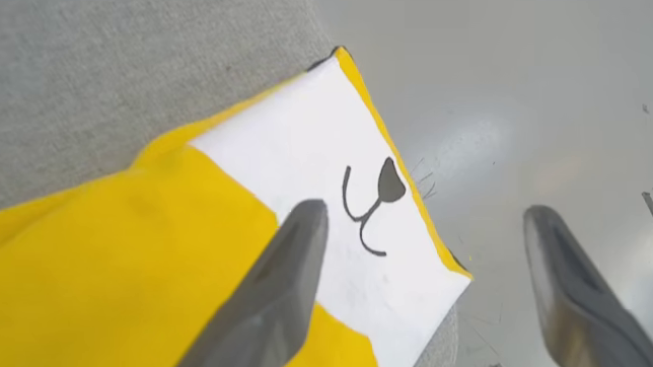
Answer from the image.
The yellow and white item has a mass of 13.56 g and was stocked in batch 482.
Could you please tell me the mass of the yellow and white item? The yellow and white item has a mass of 13.56 g.
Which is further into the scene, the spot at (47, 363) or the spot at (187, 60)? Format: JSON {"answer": "spot at (187, 60)"}
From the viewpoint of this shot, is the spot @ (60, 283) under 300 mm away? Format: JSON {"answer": true}
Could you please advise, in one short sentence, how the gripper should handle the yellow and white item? Pinch it gently by an edge and lift it slowly so that it doesn't crease or tear.
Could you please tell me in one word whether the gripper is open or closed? Open
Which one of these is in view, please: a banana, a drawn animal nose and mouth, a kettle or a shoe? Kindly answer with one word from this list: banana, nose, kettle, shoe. Nose
